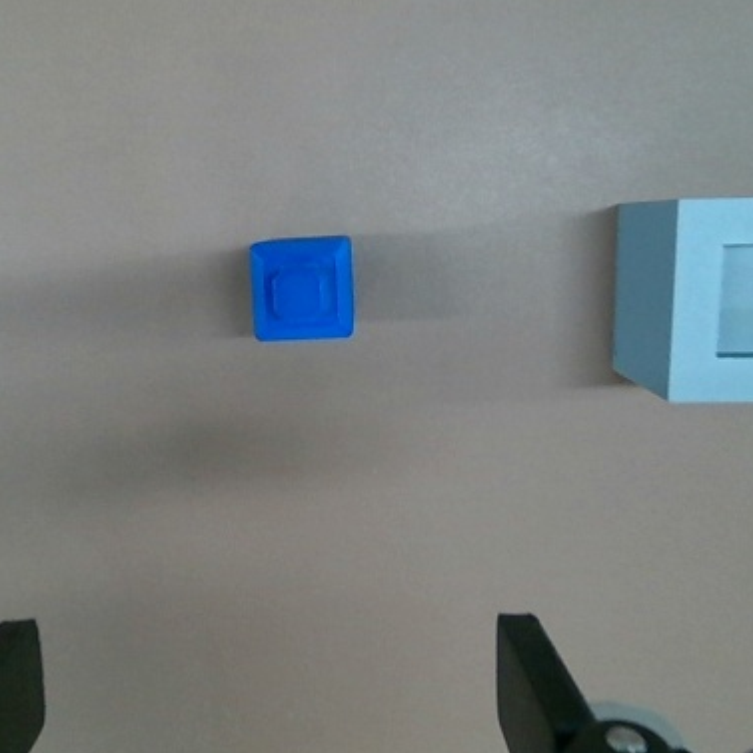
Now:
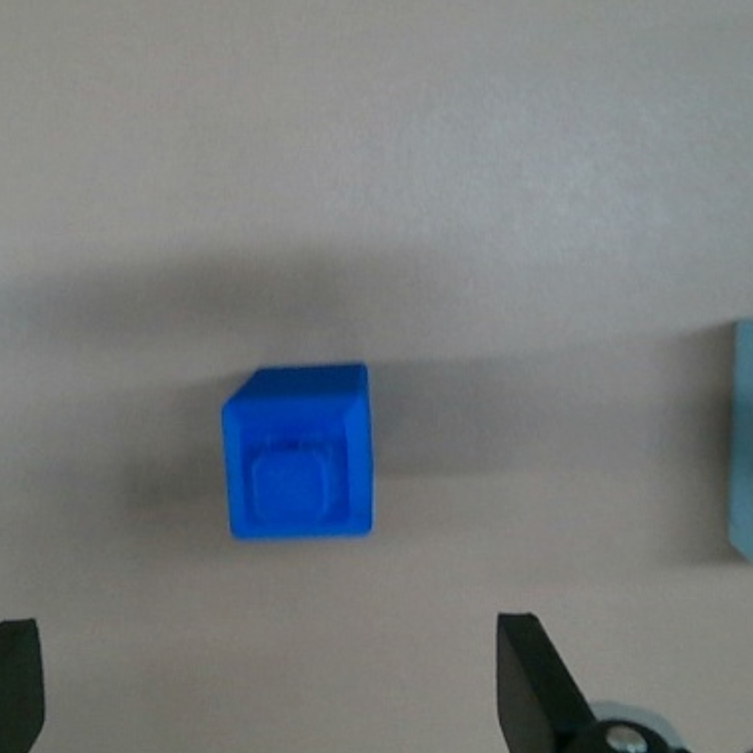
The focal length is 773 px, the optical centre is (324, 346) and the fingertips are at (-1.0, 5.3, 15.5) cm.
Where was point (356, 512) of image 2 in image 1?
[343, 317]
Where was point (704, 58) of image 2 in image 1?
[596, 12]
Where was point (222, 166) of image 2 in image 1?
[245, 87]
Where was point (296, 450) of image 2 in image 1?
[302, 270]
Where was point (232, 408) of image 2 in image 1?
[256, 249]
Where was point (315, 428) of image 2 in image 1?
[314, 260]
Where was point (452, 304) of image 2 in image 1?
[412, 192]
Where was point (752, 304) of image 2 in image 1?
[630, 192]
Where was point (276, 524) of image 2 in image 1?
[289, 319]
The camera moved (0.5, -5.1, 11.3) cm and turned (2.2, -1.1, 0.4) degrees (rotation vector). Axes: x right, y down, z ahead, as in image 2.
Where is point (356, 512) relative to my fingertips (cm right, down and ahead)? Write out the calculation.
Match in image 1: (343, 317)
Lens distortion: small
With the camera's turn undone = (343, 317) rotated by (-2.2, 1.1, -0.4) degrees = (358, 347)
Disparity in y = 347 - 512 = -165 px
Pixels from centre = 347 - 346 = 1 px
Depth = (focal length · move down - pixels from centre · move ahead) / disparity = (773 · (-5.1) - 1 · 11.3) / (-165) = (-3942.3 - 11.3) / (-165) = -3953.6 / (-165) = 24.0 cm
Right of the camera = (x - centre x) · depth / focal length = (356 - 324) · 24.0 / 773 = 1.0 cm
Down from the camera = (y - centre y) · depth / focal length = (512 - 346) · 24.0 / 773 = 5.2 cm
Offset = (right, down, depth) - fingertips = (1.0, 5.2, 24.0) - (-1.0, 5.3, 15.5) = (2.0, -0.1, 8.5) cm
If I closed now, would that point be between the fingertips? no
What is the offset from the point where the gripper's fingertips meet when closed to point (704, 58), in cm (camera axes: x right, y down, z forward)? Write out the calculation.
Match in image 1: (596, 12)
Lens distortion: small
With the camera's turn undone = (596, 12) rotated by (-2.2, 1.1, -0.4) degrees = (606, 43)
Disparity in x = 606 - 704 = -98 px
Pixels from centre = 606 - 324 = 282 px
Depth = (focal length · move right - pixels from centre · move ahead) / disparity = (773 · 0.5 - 282 · 11.3) / (-98) = (386.5 - 3186.6) / (-98) = -2800.1 / (-98) = 28.6 cm
Right of the camera ≈ 14.2 cm
Down from the camera ≈ -10.8 cm
Offset = (right, down, depth) - fingertips = (14.2, -10.8, 28.6) - (-1.0, 5.3, 15.5) = (15.2, -16.1, 13.1) cm
If I closed now, would that point be between the fingertips? no
